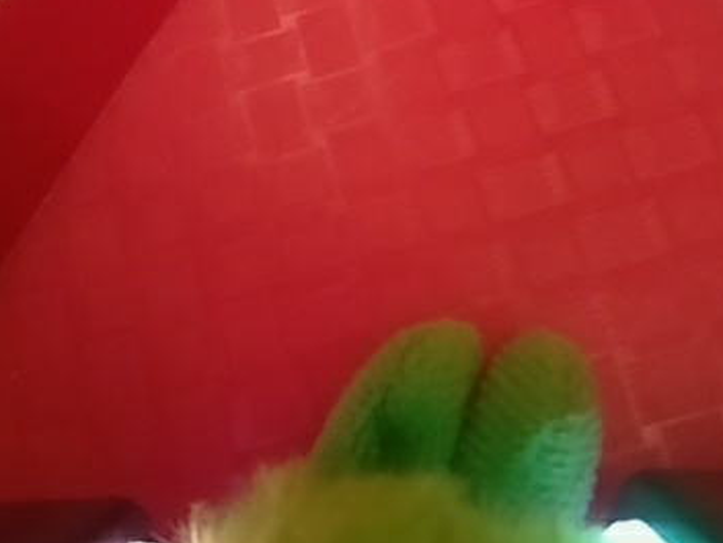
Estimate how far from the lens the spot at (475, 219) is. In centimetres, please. 7.7 centimetres
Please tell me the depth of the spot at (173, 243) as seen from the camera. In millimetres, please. 80 millimetres
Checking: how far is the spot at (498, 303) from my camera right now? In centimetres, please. 7.5 centimetres
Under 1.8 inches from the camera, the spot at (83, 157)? No
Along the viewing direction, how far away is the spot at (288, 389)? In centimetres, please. 7.5 centimetres
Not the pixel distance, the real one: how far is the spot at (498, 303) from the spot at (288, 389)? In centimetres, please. 2.5 centimetres
